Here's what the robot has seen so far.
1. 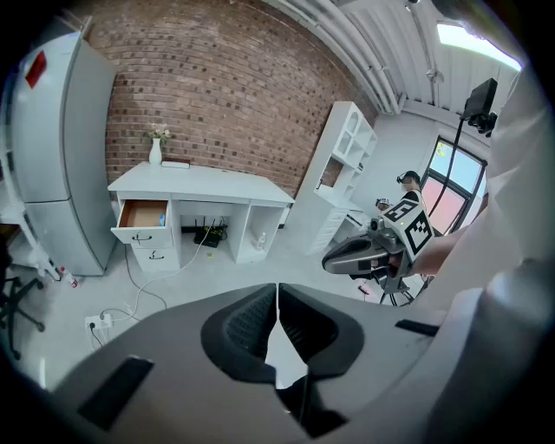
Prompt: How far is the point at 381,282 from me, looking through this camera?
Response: 0.19 metres

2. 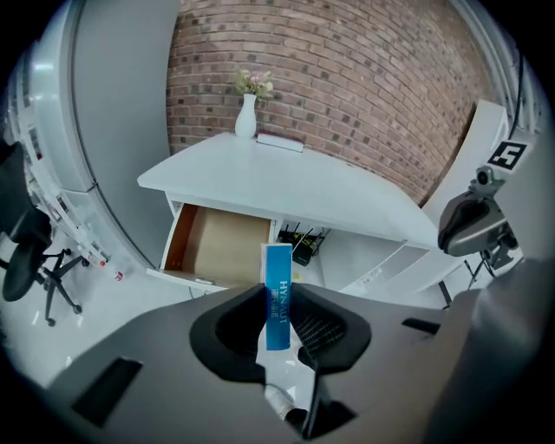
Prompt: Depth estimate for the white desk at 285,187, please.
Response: 0.33 metres

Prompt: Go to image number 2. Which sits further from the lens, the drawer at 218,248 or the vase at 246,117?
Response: the vase

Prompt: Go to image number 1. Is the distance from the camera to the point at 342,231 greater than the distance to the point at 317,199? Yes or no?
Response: yes

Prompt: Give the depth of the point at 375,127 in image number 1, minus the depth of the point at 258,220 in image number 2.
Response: 1.46 metres

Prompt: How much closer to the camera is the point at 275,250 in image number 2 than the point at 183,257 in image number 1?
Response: 1.00 metres

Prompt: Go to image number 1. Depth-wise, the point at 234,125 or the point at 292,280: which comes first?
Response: the point at 234,125

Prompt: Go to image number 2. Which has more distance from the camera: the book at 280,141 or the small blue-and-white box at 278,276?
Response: the book

